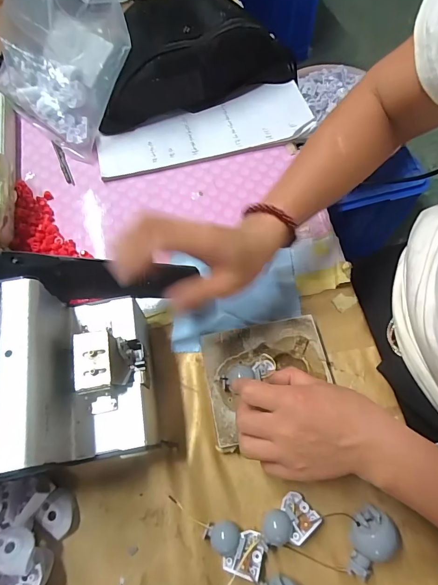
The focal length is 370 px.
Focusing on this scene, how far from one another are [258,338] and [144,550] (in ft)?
0.685

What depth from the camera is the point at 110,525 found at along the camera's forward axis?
338 millimetres

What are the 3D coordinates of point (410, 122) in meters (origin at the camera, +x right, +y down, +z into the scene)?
(0.173, -0.155, 0.326)

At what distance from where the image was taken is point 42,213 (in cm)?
46.1

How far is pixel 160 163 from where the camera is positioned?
48.5cm

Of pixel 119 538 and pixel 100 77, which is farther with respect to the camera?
pixel 100 77

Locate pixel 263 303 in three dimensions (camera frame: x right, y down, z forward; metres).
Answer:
(0.048, 0.011, 0.397)

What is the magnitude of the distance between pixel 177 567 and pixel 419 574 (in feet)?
0.671

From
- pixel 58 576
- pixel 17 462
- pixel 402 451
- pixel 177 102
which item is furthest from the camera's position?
pixel 177 102

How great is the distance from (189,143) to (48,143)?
0.202m

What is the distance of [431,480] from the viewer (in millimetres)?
249

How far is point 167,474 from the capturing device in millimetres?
348

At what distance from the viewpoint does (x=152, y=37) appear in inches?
18.09

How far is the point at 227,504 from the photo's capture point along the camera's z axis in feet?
1.110

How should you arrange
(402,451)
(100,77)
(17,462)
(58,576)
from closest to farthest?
(17,462) < (402,451) < (58,576) < (100,77)

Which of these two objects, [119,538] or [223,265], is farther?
[119,538]

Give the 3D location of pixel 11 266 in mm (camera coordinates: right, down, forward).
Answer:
(-163, -21, 292)

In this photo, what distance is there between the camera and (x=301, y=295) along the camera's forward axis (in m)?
0.408

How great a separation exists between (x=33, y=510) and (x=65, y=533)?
0.034m

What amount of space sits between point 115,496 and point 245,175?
0.384 metres

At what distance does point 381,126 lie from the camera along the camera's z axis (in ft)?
1.066

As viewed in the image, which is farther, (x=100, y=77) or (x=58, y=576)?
(x=100, y=77)

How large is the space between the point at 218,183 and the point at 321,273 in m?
0.173
